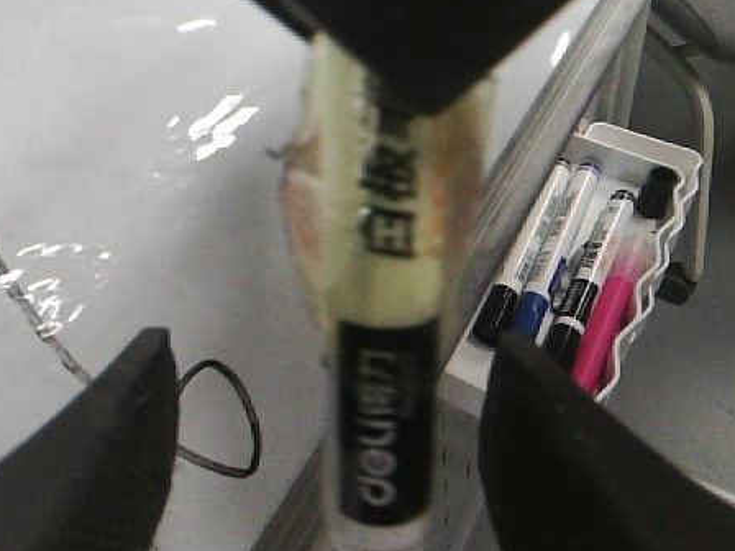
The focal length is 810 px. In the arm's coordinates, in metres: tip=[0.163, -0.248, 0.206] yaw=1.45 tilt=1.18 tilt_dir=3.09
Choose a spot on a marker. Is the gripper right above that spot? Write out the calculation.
Marker: at (386, 338)
Where the gripper would land: (329, 387)
Offset right in the image ≈ 0.009 m
Offset up in the image ≈ -0.007 m (as if seen from straight overhead; perspective puts the point's pixel above the landing spot)
Image right, in the arm's axes = (cos(yaw), sin(yaw)) = (cos(1.45), sin(1.45)) = (0.121, 0.993)
Image up, in the arm's axes = (-sin(yaw), cos(yaw)) = (-0.993, 0.121)
Move = offset right × image right + offset up × image up = 0.009 × (0.121, 0.993) + (-0.007) × (-0.993, 0.121) = (0.008, 0.008) m
Target = tip + move = (0.163, -0.248) + (0.008, 0.008) = (0.171, -0.240) m
Distance to move = √(0.008² + 0.008²) = 0.011 m
Lined up (within 0.02 m)? 0.011 < 0.02, so yes
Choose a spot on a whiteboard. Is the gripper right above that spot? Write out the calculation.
Whiteboard: at (68, 10)
Where the gripper would land: (329, 387)
Offset right in the image ≈ -0.067 m
Offset up in the image ≈ 0.109 m
Image right, in the arm's axes = (cos(yaw), sin(yaw)) = (cos(1.45), sin(1.45)) = (0.121, 0.993)
Image up, in the arm's axes = (-sin(yaw), cos(yaw)) = (-0.993, 0.121)
Move = offset right × image right + offset up × image up = -0.067 × (0.121, 0.993) + 0.109 × (-0.993, 0.121) = (-0.116, -0.053) m
Target = tip + move = (0.163, -0.248) + (-0.116, -0.053) = (0.047, -0.301) m
Distance to move = √((-0.116)² + (-0.053)²) = 0.128 m
Lined up (within 0.02 m)? 0.128 ≥ 0.02, so no
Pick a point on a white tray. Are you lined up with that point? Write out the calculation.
White tray: at (660, 168)
Where the gripper would land: (329, 387)
Offset right in the image ≈ 0.176 m
Offset up in the image ≈ 0.308 m
Image right, in the arm's axes = (cos(yaw), sin(yaw)) = (cos(1.45), sin(1.45)) = (0.121, 0.993)
Image up, in the arm's axes = (-sin(yaw), cos(yaw)) = (-0.993, 0.121)
Move = offset right × image right + offset up × image up = 0.176 × (0.121, 0.993) + 0.308 × (-0.993, 0.121) = (-0.285, 0.212) m
Target = tip + move = (0.163, -0.248) + (-0.285, 0.212) = (-0.122, -0.036) m
Distance to move = √((-0.285)² + 0.212²) = 0.355 m
Lined up (within 0.02 m)? 0.355 ≥ 0.02, so no
